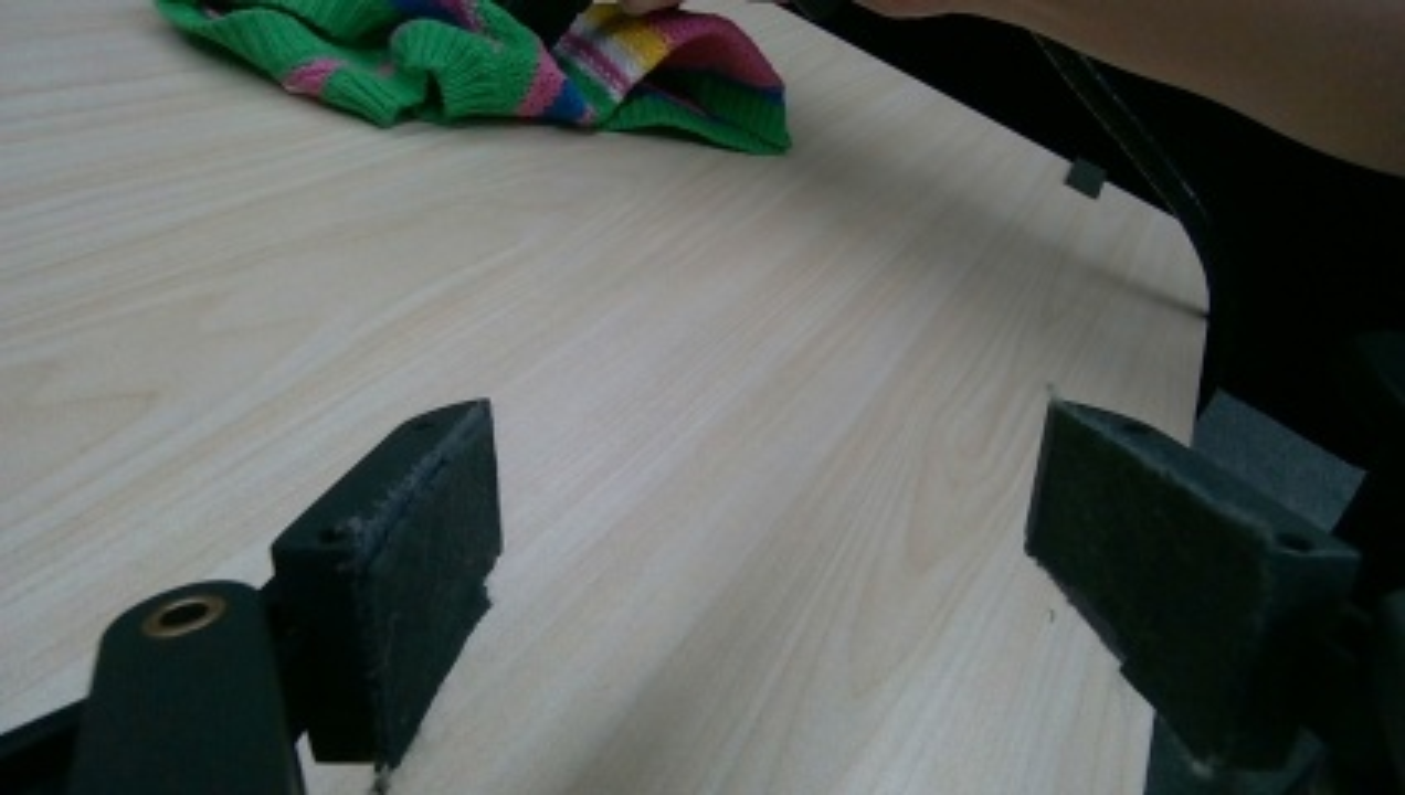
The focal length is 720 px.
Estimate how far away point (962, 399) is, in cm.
25.1
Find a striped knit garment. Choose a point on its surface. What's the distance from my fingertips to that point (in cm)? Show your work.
Where the fingertips would meet: pixel (764, 445), depth ≈ 11.4 cm
Striped knit garment: pixel (395, 57), depth ≈ 26.4 cm
Forward = object depth - fingertip depth = 26.4 - 11.4 = 15.0 cm
Right of the fingertips ≈ -12.3 cm
Down from the fingertips ≈ -13.3 cm
Straight-line distance = √(forward² + right² + down²) = √(15.0² + (-12.3)² + (-13.3)²) = 23.5 cm
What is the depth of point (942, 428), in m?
0.24
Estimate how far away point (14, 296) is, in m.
0.17
